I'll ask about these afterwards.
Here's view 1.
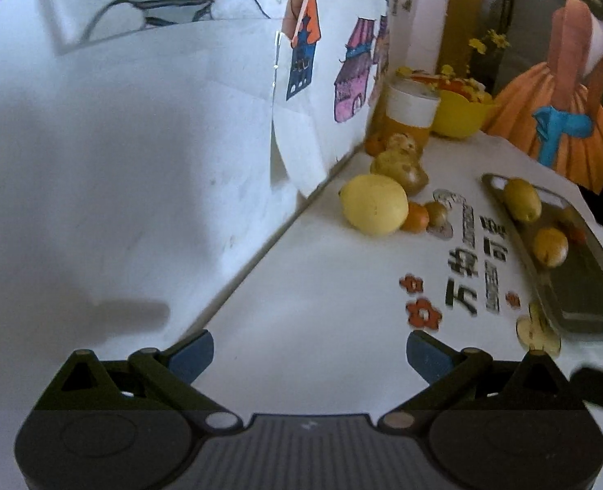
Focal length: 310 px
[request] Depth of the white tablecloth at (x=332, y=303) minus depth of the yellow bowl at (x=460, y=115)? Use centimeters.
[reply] -22.8 centimeters
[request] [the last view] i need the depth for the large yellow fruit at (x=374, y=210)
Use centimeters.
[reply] 24.8 centimeters
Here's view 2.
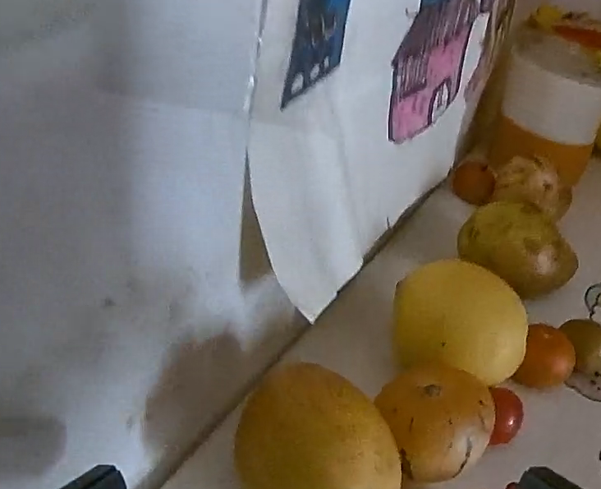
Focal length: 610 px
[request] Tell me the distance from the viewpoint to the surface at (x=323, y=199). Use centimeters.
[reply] 22.5 centimeters
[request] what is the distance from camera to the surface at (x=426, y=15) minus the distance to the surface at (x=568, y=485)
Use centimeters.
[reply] 13.9 centimeters
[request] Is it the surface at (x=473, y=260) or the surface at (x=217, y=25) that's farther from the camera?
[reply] The surface at (x=473, y=260)
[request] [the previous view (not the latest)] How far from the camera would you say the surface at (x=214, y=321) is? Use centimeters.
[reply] 19.3 centimeters
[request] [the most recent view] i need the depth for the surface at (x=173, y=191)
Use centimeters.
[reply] 16.2 centimeters
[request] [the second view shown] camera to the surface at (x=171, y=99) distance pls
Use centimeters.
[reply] 14.6 centimeters
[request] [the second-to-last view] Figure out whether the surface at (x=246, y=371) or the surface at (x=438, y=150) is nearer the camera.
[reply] The surface at (x=246, y=371)
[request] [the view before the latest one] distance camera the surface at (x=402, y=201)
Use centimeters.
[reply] 25.3 centimeters
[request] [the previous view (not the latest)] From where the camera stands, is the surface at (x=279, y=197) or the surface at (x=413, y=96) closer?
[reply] The surface at (x=279, y=197)
